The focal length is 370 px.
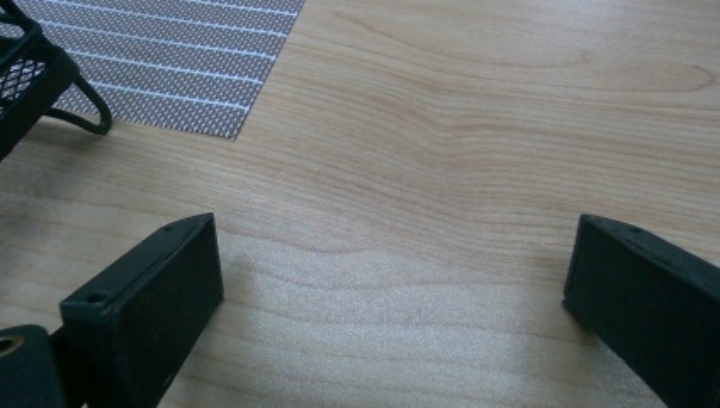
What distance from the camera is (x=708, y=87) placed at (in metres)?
0.129

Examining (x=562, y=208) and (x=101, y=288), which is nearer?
(x=101, y=288)

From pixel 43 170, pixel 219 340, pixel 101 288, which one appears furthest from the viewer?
pixel 43 170

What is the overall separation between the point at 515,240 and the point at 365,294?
1.77 inches

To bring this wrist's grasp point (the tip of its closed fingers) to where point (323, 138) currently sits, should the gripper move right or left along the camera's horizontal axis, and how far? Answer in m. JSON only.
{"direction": "left", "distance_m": 0.020}

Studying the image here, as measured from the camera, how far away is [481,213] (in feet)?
0.353

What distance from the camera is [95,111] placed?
0.125 m

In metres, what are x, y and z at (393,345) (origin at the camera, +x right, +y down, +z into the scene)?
(0.008, 0.035, 0.091)

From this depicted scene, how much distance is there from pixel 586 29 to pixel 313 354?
0.505 feet

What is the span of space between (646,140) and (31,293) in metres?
0.187

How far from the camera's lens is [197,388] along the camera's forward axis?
0.285 feet

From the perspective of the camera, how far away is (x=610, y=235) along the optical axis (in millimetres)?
72

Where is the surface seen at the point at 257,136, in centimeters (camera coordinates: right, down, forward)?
(-3.3, -2.2, 12.0)

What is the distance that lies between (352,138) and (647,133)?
97 mm

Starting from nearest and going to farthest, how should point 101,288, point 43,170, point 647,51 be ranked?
point 101,288, point 43,170, point 647,51

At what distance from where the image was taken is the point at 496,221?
106 mm

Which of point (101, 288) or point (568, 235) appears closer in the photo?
point (101, 288)

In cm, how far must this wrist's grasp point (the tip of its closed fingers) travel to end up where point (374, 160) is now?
2.1

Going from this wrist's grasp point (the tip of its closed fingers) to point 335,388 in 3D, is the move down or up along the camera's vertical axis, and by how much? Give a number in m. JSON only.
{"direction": "down", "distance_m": 0.037}

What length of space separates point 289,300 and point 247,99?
0.071m

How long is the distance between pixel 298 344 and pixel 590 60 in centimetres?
14.0

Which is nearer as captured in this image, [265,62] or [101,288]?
[101,288]

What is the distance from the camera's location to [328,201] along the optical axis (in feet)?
0.359

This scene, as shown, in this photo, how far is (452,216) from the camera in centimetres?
10.7

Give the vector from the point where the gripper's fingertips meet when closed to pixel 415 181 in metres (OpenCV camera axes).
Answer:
(0.008, -0.013, 0.000)

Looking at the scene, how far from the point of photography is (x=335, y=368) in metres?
0.089

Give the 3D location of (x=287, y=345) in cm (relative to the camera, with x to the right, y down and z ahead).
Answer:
(-1.8, 3.5, 9.1)
